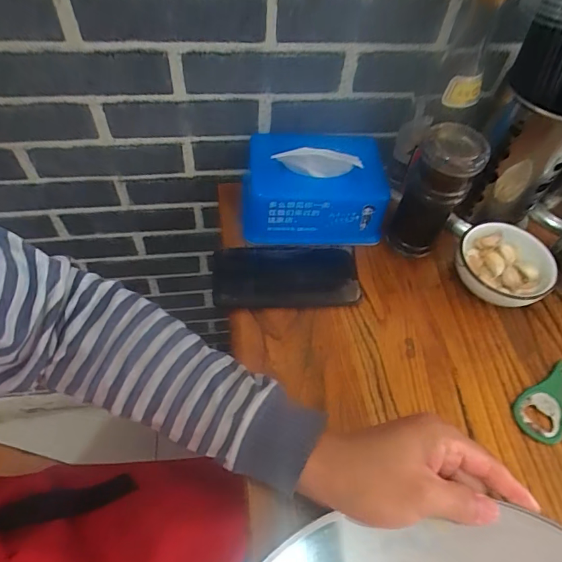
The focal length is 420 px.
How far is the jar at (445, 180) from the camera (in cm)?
44.5
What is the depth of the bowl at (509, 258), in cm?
45.5
